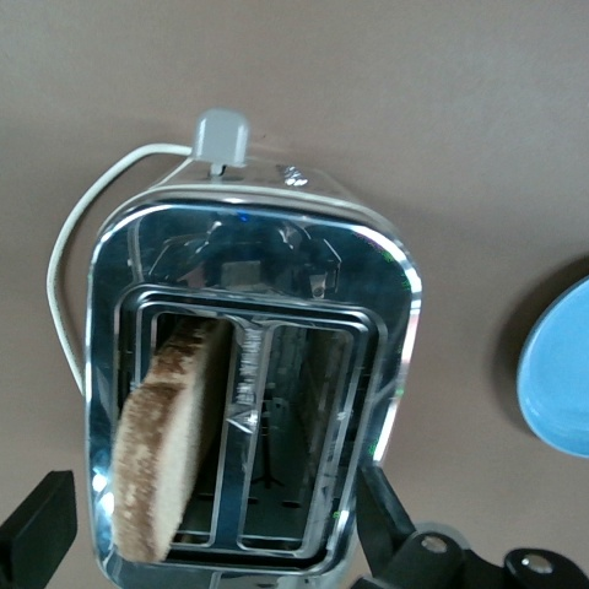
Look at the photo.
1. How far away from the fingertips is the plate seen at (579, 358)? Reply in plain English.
Straight-line range from the fingertips to the plate seen at (579, 358): 0.398 metres.
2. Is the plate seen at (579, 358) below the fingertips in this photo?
No.
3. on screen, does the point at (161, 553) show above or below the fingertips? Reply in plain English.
The point at (161, 553) appears below the fingertips in the picture.
